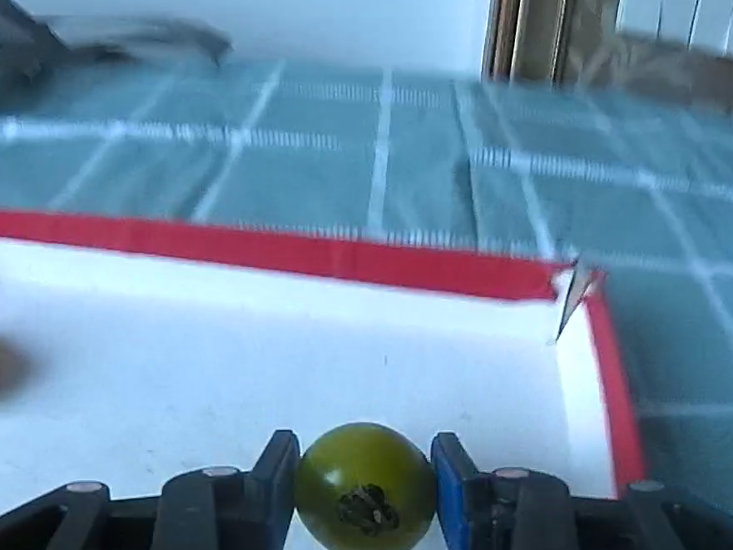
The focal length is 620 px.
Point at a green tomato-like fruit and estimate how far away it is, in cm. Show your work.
Position in the image: (365, 491)
Edge pixels: (315, 442), (416, 543)
Apparent size = √((416 − 315)² + (543 − 442)²) = 143 px
Actual size ≈ 3.0 cm
Distance from the camera = focal length × actual size ÷ apparent size = 620 × 3.0 ÷ 143 = 13.0 cm
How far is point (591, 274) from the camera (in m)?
0.224
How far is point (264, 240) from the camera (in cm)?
24.0
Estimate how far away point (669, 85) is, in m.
0.583
